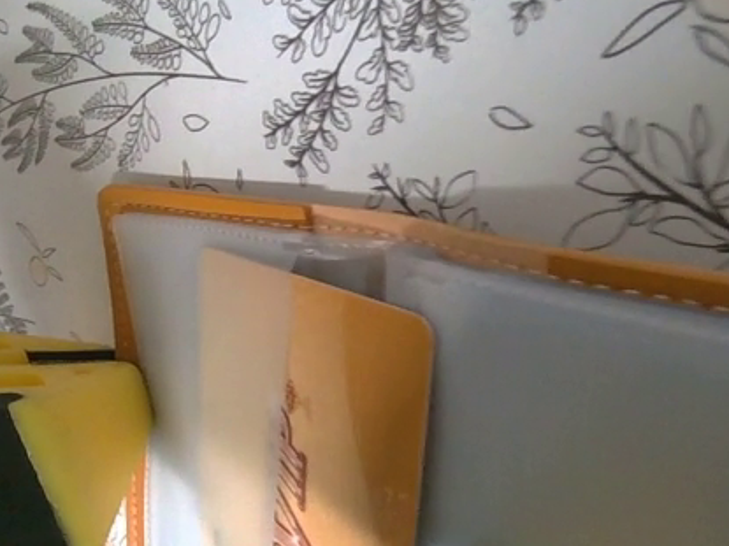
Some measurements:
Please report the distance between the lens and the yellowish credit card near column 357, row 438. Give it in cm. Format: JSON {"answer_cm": 9.2}
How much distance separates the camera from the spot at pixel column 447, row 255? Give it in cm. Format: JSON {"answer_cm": 9.2}
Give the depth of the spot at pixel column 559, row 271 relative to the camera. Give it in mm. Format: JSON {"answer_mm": 85}
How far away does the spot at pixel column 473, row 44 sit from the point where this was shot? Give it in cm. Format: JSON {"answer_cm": 9.1}
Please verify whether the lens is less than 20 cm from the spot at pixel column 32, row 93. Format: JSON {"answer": true}
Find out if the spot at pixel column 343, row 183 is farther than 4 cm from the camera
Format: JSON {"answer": true}
